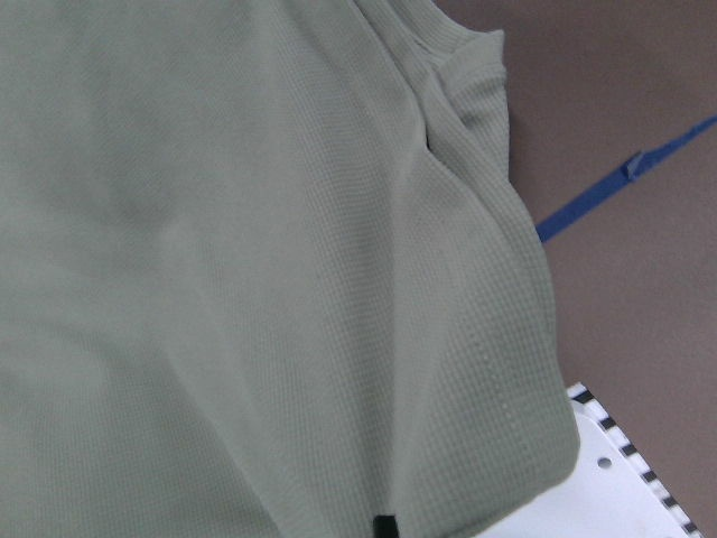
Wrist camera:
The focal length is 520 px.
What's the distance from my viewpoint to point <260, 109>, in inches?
It's roughly 10.2 in from the lens.
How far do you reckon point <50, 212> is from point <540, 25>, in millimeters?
About 279 mm, straight-line.
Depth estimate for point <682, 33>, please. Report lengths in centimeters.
Roughly 23.3 cm from the viewpoint.
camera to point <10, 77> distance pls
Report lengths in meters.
The depth is 0.289 m.
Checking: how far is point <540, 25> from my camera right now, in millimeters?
Its depth is about 243 mm.
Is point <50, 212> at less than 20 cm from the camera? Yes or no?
no
